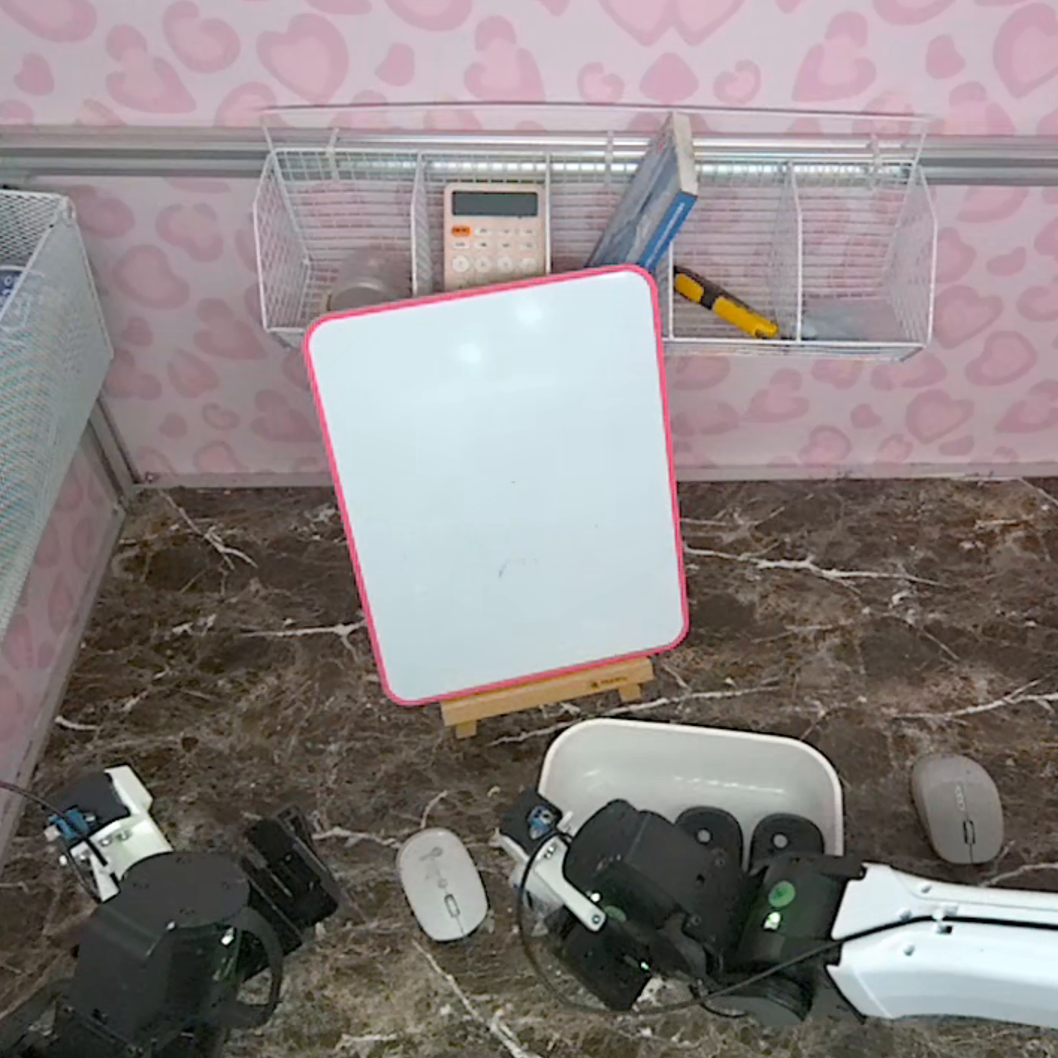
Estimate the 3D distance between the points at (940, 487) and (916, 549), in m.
0.097
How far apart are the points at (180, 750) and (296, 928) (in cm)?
45.4
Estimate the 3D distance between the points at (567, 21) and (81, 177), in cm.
45.3
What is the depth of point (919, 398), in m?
1.201
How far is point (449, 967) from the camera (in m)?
0.891
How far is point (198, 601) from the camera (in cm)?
113.2
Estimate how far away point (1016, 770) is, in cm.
99.9
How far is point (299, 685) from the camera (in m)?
1.070
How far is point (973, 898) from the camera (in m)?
0.541
